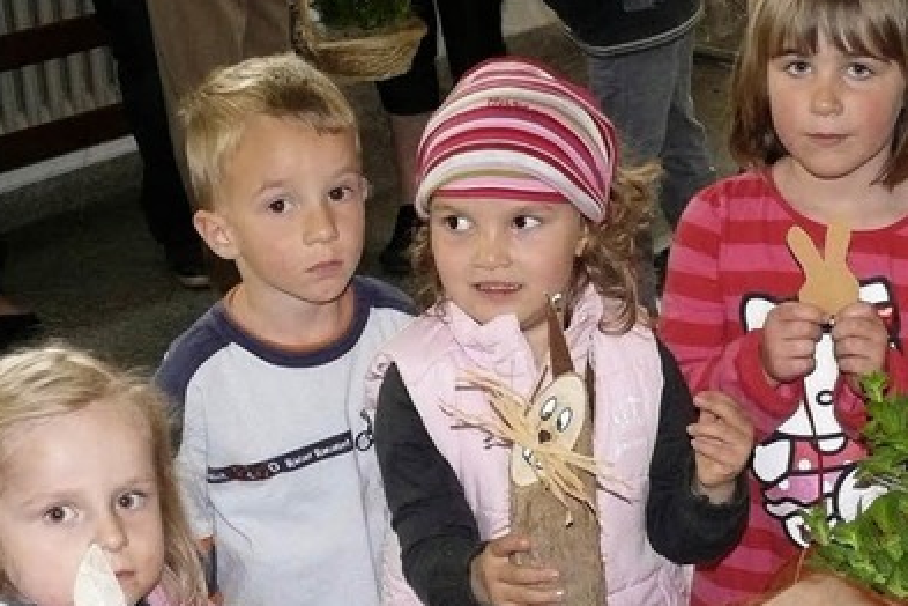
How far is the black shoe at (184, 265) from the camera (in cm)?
510.2
